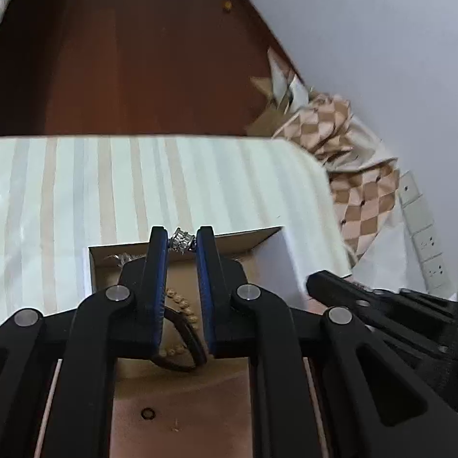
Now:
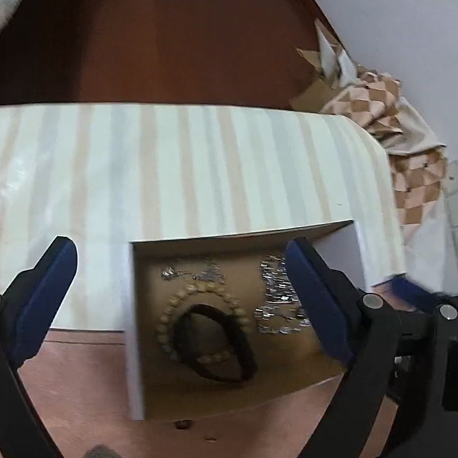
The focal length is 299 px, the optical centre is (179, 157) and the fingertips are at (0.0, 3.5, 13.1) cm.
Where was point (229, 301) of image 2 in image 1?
[179, 302]
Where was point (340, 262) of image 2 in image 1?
[272, 265]
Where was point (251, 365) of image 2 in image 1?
[201, 356]
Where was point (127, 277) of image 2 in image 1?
[88, 284]
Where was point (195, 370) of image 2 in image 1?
[153, 361]
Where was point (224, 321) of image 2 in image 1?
[175, 319]
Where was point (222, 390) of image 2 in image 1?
[178, 377]
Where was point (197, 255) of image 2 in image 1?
[149, 263]
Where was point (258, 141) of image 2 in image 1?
[201, 164]
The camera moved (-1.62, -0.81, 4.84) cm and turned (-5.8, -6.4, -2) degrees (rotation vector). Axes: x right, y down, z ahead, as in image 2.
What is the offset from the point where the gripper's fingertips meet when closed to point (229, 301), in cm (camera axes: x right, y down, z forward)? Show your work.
In image 1: (179, 302)
Lens distortion: large, but it mostly cancels out here
Corrected for the turn = (179, 302) rotated by (5.8, 6.4, 2) degrees = (207, 267)
Parallax in y = 267 − 301 = -34 px
Pixels from centre = 267 − 157 = 110 px
Depth = (focal length × move down − pixels from centre × move ahead) ÷ parallax = (299 × (-0.81) − 110 × 4.84) ÷ (-34) = (-242.19 − 532.4) ÷ (-34) = -774.59 ÷ (-34) = 22.8 cm
Right of the camera ≈ 4.2 cm
Down from the camera ≈ 12.2 cm
Offset = (right, down, depth) − fingertips = (4.2, 12.2, 22.8) − (0.0, 3.5, 13.1) = (4.2, 8.7, 9.7) cm
Is that point where the fingertips would close? no
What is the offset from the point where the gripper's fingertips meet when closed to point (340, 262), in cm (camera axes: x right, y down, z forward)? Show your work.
In image 1: (272, 265)
Lens distortion: too large to triangulate
Estimated depth ≈ 21.4 cm
Right of the camera ≈ 13.5 cm
Down from the camera ≈ 8.9 cm
Offset = (right, down, depth) − fingertips = (13.5, 8.9, 21.4) − (0.0, 3.5, 13.1) = (13.5, 5.4, 8.3) cm
Is that point where the fingertips would close? no
